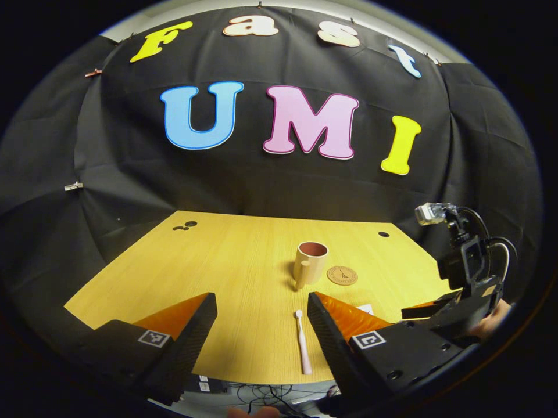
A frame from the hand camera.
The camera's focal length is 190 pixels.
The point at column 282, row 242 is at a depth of 0.625 m.
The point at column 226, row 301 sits 0.358 m from the camera.
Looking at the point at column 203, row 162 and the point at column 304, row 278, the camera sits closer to the point at column 304, row 278.
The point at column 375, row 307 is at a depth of 0.349 m.
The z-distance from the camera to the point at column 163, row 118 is 0.531 m.
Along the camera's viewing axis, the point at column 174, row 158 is 0.638 m out.
